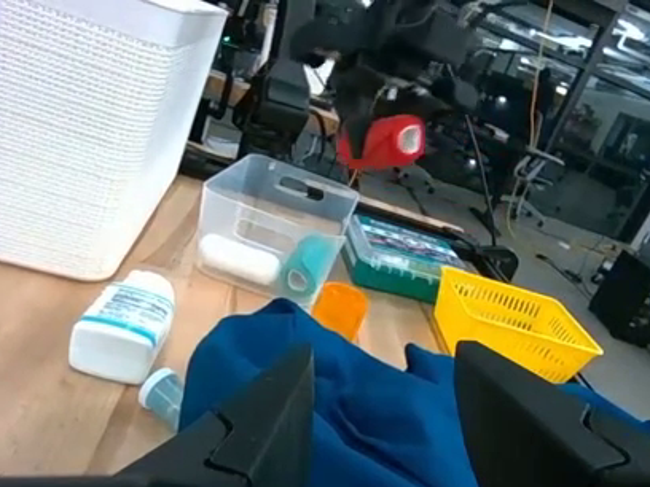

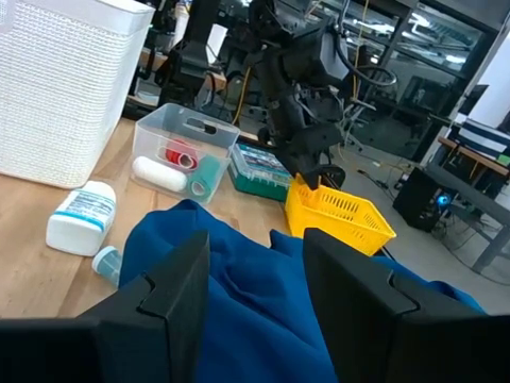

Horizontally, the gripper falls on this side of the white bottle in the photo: right
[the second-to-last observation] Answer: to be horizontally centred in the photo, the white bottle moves right.
